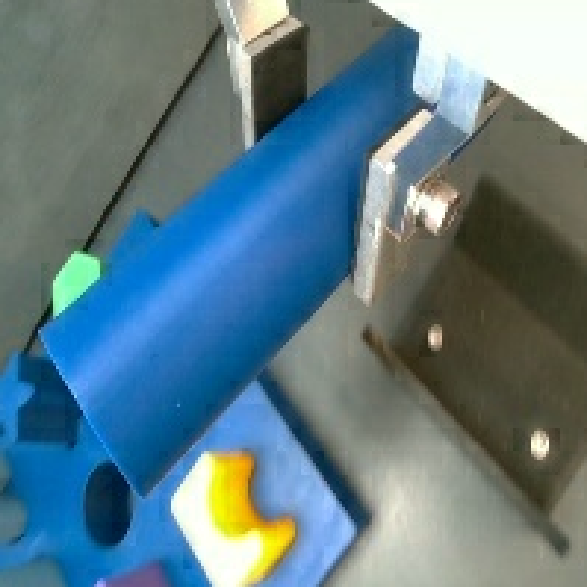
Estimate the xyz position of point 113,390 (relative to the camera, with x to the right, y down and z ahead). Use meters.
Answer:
(-0.040, 0.016, 0.102)

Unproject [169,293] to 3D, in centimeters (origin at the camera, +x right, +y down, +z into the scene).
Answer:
(-3.0, 0.0, 11.2)

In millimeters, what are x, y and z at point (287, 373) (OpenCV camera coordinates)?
(-4, 44, 336)

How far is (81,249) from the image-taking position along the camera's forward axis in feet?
1.348

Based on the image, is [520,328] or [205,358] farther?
[520,328]

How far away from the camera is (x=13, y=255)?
393 millimetres

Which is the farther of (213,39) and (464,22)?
(213,39)

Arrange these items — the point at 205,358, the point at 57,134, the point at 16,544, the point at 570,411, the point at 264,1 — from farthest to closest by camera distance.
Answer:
1. the point at 57,134
2. the point at 16,544
3. the point at 570,411
4. the point at 264,1
5. the point at 205,358

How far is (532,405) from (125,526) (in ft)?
0.928

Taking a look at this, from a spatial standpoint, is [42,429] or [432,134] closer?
[432,134]

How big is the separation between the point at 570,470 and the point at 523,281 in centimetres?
8.7

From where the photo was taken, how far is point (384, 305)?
32.3 cm

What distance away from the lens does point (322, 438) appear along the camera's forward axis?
31.9 cm

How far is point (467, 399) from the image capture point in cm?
28.7

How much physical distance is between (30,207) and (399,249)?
36.0 centimetres

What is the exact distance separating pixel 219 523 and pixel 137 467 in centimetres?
13.8

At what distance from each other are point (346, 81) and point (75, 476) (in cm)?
28.4

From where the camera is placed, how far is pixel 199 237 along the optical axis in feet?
0.390

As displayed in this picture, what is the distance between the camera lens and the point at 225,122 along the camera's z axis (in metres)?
0.394

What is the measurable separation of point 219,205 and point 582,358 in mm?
245

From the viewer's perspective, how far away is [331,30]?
1.238 feet

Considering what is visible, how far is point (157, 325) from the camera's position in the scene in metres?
0.109

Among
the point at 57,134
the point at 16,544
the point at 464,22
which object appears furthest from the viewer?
the point at 57,134
